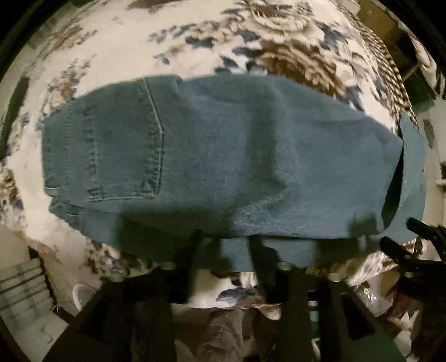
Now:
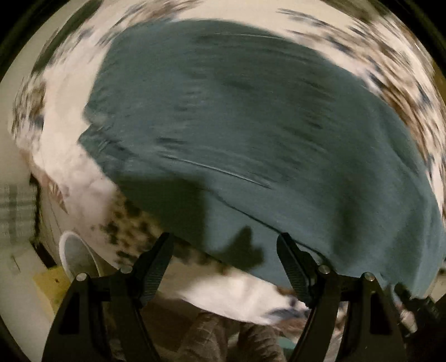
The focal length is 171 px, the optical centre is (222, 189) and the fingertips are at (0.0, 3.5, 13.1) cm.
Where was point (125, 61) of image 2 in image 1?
[53, 144]
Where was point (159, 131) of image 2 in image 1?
[85, 187]
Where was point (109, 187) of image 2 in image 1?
[78, 235]
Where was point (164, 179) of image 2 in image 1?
[101, 217]
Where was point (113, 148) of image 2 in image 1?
[68, 209]
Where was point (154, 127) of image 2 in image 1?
[82, 185]
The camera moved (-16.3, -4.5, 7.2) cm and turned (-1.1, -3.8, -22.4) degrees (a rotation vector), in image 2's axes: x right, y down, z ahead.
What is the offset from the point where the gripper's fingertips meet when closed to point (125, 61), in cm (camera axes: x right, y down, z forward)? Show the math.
Match in image 1: (53, 144)
Lens distortion: too large to triangulate
Depth by eye ≈ 15.2 cm
Right of the camera ≈ -13.2 cm
Down from the camera ≈ -17.3 cm
From the fingertips = (right, down, depth) - fingertips = (-13.2, -17.3, 15.2) - (0.0, 3.5, 13.1) = (-13.2, -20.8, 2.1) cm
Is that point where the fingertips would close? no
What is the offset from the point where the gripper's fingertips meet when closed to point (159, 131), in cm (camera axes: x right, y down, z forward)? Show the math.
Match in image 1: (85, 187)
Lens distortion: too large to triangulate
Depth by eye ≈ 14.8 cm
Right of the camera ≈ -6.0 cm
Down from the camera ≈ -5.5 cm
From the fingertips = (right, down, depth) - fingertips = (-6.0, -5.5, 14.8) - (0.0, 3.5, 13.1) = (-6.0, -9.0, 1.7) cm
Is that point where the fingertips would close? no
